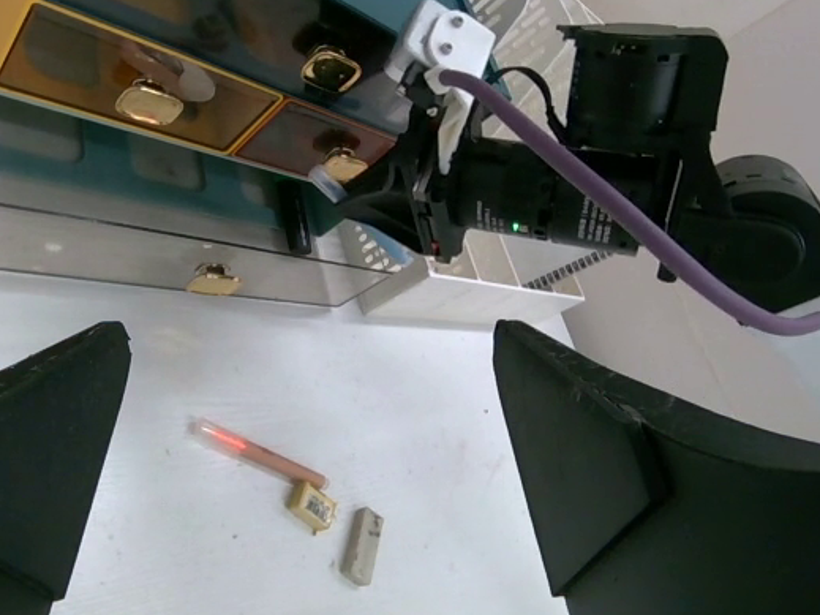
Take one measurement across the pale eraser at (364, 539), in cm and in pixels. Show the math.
Actual size ≈ 5.4 cm
Opposite edges: (353, 582), (372, 512)
Size in the image = √((372 − 353)² + (582 − 512)²) = 73 px
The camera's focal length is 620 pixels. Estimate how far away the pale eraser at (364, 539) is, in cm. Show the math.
Depth = focal length × actual size ÷ size in the image = 620 × 5.4 ÷ 73 = 45.9 cm
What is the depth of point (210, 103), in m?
0.402
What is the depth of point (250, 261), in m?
0.442
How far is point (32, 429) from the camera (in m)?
0.105
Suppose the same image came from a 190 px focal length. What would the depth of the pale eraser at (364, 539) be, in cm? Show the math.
Depth = focal length × actual size ÷ size in the image = 190 × 5.4 ÷ 73 = 14.1 cm
